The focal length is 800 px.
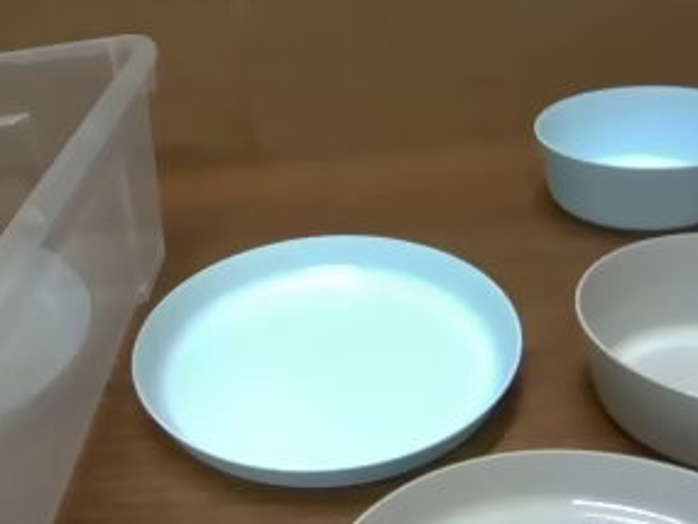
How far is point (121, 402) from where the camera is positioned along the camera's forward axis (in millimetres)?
388

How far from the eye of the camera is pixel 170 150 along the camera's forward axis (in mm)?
626

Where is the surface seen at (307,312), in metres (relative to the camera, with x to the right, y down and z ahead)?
(-0.024, 0.028, 0.445)

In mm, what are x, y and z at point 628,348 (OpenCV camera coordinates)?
(125, 41, 398)

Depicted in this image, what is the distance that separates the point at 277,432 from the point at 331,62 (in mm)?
321

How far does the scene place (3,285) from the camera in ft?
0.80

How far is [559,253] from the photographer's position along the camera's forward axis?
0.48 metres

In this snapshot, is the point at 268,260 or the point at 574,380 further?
the point at 268,260

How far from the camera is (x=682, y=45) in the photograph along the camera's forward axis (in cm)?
59.0

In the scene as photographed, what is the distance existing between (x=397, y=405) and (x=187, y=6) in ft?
1.14

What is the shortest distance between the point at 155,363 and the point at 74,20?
1.004 feet

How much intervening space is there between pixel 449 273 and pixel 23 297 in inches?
9.71

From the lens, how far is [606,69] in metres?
0.60

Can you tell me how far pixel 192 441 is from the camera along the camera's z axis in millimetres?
341

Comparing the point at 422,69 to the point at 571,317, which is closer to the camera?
the point at 571,317

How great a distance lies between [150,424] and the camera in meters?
0.37

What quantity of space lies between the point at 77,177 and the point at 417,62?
0.34m

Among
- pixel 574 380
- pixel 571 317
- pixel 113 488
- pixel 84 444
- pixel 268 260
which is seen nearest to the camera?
pixel 113 488

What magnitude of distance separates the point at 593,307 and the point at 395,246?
12.1 cm

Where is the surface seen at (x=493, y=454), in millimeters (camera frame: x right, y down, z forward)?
(58, 80, 348)

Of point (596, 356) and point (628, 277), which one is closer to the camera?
point (596, 356)

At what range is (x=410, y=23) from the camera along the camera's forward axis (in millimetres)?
580

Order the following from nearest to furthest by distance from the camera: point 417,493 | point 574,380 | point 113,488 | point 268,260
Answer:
point 417,493, point 113,488, point 574,380, point 268,260
